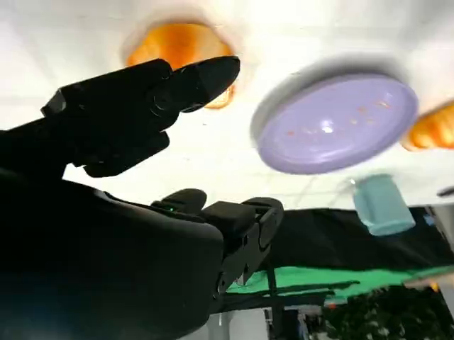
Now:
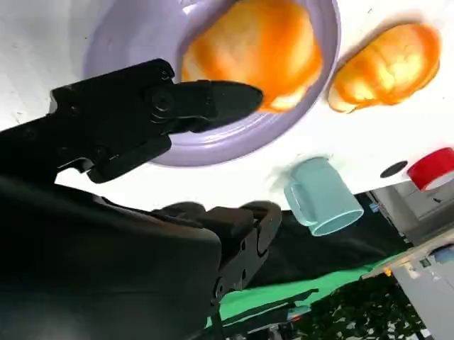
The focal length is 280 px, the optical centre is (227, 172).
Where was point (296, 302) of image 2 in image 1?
[335, 291]
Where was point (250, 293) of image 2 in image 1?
[301, 271]
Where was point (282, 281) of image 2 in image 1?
[330, 267]
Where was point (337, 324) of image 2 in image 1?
[368, 326]
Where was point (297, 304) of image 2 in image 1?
[336, 293]
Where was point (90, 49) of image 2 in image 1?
[267, 109]
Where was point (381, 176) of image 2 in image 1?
[438, 195]
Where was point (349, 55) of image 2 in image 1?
[423, 115]
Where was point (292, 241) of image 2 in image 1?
[344, 236]
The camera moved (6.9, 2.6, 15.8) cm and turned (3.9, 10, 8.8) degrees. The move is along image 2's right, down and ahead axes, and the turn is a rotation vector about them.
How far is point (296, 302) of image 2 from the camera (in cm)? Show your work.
Match in image 1: (335, 291)
Lens distortion: small
Without the rotation = (335, 291) rotated by (-3.9, -10, -8.8) degrees = (302, 293)
Shift in y = 293 - 302 = -9 px, too small to triangulate
Depth ≈ 111.8 cm
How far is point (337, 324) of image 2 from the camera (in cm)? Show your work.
Match in image 1: (368, 326)
Lens distortion: small
Without the rotation = (368, 326) rotated by (-3.9, -10, -8.8) degrees = (337, 320)
Shift in y = 320 - 324 = -4 px, too small to triangulate
Depth ≈ 343.6 cm
